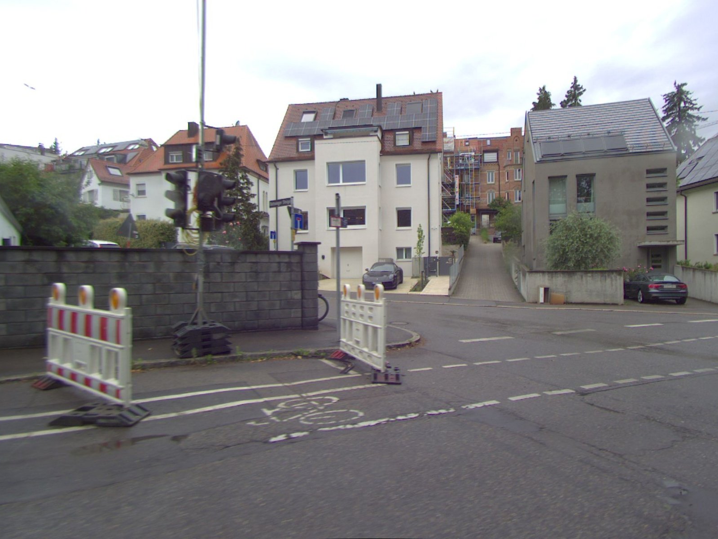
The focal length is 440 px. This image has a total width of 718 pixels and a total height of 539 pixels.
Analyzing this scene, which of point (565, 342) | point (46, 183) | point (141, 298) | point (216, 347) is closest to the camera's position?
point (216, 347)

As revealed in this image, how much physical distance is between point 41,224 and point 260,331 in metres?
9.52

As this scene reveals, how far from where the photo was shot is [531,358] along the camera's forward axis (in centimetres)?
753

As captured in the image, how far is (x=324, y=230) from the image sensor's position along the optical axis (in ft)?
103

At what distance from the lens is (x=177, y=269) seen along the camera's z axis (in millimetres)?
8968

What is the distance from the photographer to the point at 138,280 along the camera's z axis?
8655mm

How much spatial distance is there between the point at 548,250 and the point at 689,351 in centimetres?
1702

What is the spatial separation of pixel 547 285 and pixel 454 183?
4535 centimetres

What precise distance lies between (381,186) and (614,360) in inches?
1009

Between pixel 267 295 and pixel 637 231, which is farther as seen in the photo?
pixel 637 231

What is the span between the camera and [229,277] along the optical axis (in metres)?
9.47

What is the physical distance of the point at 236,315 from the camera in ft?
31.4

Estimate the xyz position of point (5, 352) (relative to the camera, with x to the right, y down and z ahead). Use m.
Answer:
(-5.69, 1.29, 7.35)

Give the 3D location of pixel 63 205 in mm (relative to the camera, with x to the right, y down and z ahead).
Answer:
(-9565, -2000, 14725)

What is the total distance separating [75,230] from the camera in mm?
15232

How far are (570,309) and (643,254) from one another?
564 inches

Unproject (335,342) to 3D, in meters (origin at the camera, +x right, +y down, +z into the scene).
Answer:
(-0.44, 1.32, 8.38)

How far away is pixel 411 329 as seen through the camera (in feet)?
34.3

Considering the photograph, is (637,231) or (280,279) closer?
(280,279)

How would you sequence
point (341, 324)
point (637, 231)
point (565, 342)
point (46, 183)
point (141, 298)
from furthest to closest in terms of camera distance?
point (637, 231)
point (46, 183)
point (565, 342)
point (141, 298)
point (341, 324)

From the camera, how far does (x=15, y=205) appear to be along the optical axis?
13948mm

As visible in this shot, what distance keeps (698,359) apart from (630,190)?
2190 centimetres

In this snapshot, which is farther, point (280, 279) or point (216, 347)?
point (280, 279)
